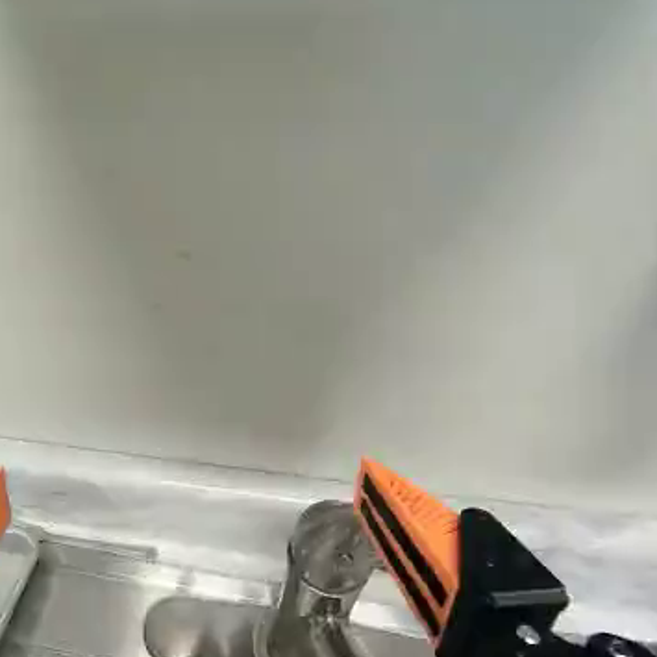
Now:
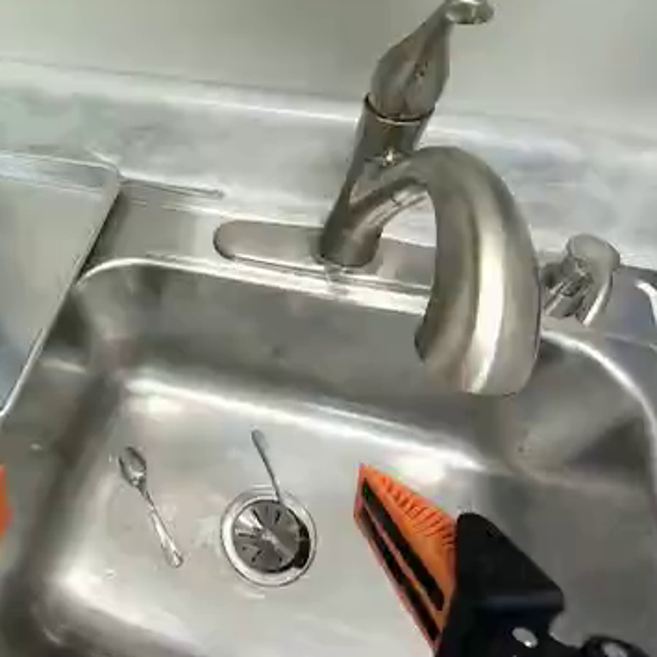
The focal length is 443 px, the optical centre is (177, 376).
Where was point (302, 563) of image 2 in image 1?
out of view
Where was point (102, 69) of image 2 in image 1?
[21, 438]
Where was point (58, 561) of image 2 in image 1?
out of view
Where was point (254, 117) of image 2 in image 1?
[181, 493]
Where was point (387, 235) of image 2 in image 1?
[349, 617]
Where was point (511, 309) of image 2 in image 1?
out of view
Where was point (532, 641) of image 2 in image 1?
on the gripper
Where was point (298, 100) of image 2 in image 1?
[226, 476]
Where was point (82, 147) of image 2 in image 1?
hidden
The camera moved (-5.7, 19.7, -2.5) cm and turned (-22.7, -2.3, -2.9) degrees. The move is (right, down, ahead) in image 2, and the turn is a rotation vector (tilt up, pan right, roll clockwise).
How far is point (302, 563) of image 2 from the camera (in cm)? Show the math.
Same point in image 1: out of view, so can't triangulate
Estimated depth ≈ 52.3 cm
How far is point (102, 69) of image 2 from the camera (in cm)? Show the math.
Same point in image 1: (21, 438)
Lens distortion: small
Without the rotation = (21, 438) rotated by (22.7, 2.3, 2.9) degrees = (39, 252)
Shift in y = 252 - 69 = 183 px
Pixels from centre = 252 - 376 = -124 px
Depth = (focal length × move down - pixels from centre × move ahead) / shift = (443 × 19.7 - (-124) × (-2.5)) / 183 = (8727.1 - 310) / 183 = 8417.1 / 183 = 46.0 cm
